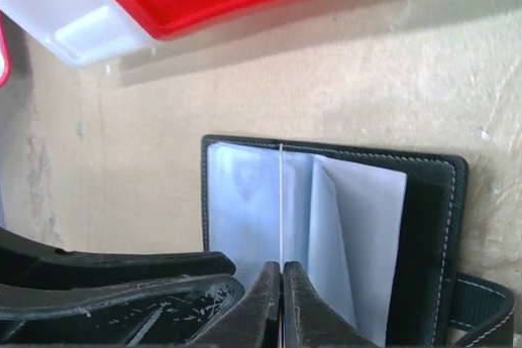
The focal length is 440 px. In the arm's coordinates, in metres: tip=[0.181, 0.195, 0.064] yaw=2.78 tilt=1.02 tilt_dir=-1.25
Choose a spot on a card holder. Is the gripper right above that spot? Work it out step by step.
Card holder: pixel (443, 299)
Where the gripper would land: (363, 248)
Gap right in the picture: about 0.034 m
Gap up in the picture: about -0.014 m
Picture right, in the arm's axes = (cos(yaw), sin(yaw)) = (cos(2.78), sin(2.78)) = (-0.935, 0.354)
Picture up, in the arm's axes = (-sin(yaw), cos(yaw)) = (-0.354, -0.935)
Move = gap right * picture right + gap up * picture up = 0.034 * (-0.935, 0.354) + (-0.014) * (-0.354, -0.935) = (-0.027, 0.025) m
Target = tip + move = (0.181, 0.195) + (-0.027, 0.025) = (0.154, 0.220) m
Distance to move = sqrt((-0.027)^2 + 0.025^2) = 0.037 m
Lined up (within 0.02 m)? 0.037 >= 0.02, so no
